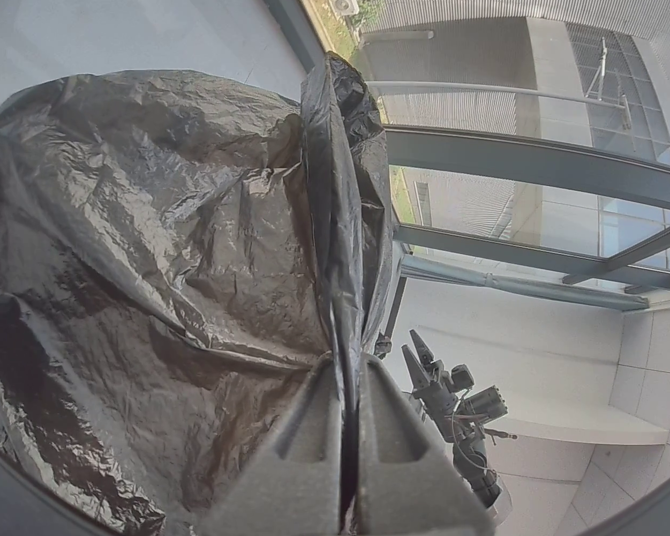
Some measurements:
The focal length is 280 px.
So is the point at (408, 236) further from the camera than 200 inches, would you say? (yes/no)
No
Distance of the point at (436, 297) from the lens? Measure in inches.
Somewhere near 131.5 inches.
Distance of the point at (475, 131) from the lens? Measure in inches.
Roughly 38.5 inches.
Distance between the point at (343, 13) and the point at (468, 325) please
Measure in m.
About 3.315 meters apart.
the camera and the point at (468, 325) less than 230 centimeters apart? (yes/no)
No
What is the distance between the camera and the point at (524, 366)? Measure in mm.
The depth is 2793 millimeters.
